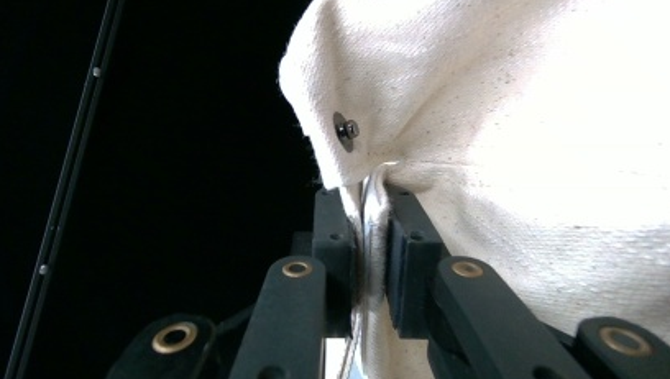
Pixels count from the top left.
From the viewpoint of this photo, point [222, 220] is 1.050 m away.
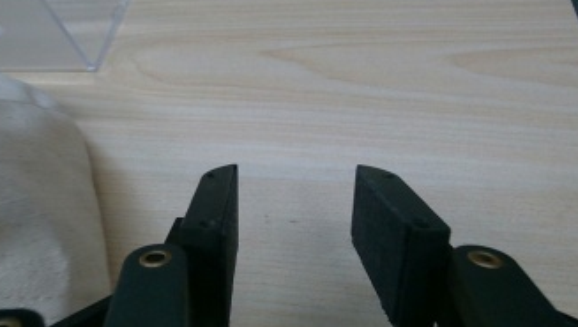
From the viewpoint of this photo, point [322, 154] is 0.160 m away.
